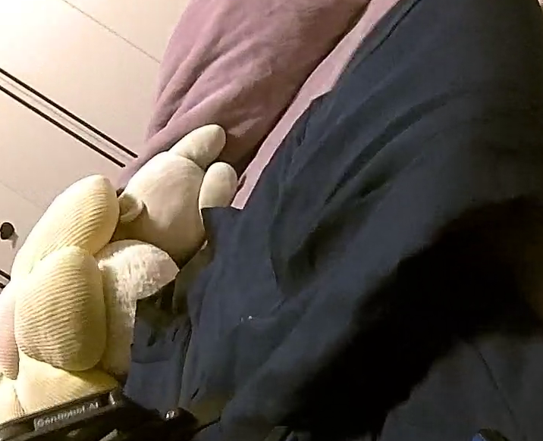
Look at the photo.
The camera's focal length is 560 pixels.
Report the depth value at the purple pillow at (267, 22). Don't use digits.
Seventy-six centimetres.
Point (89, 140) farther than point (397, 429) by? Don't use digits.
Two hundred six centimetres.
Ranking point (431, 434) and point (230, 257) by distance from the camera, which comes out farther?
Point (230, 257).
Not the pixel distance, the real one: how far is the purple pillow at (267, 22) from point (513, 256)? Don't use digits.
Sixty-eight centimetres.
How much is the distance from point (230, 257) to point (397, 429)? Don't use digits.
Thirty-four centimetres.
